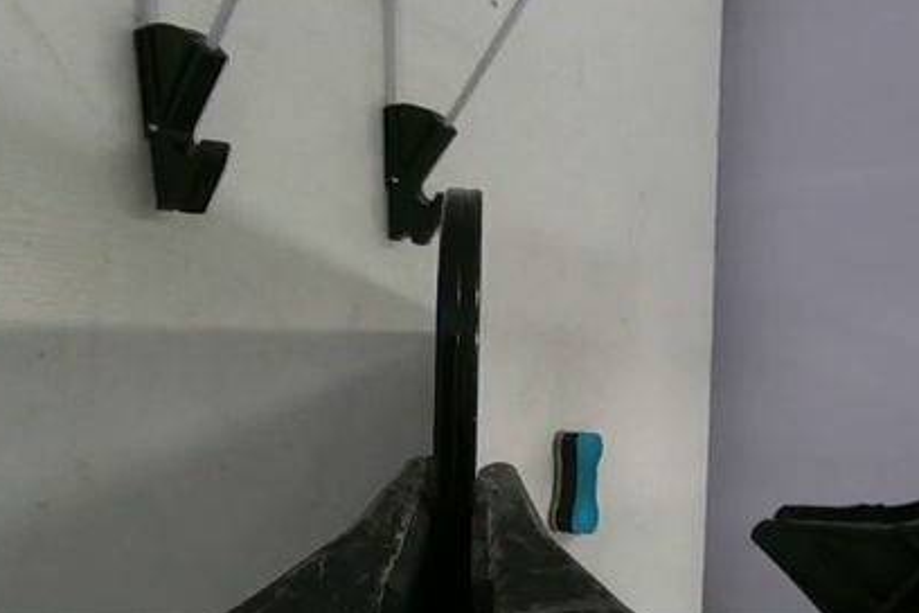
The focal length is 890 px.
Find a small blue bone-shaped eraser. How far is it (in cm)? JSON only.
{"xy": [577, 449], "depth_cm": 61.7}
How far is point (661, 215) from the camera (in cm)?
76.1
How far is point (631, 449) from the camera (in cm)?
72.8
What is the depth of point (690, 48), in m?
0.80
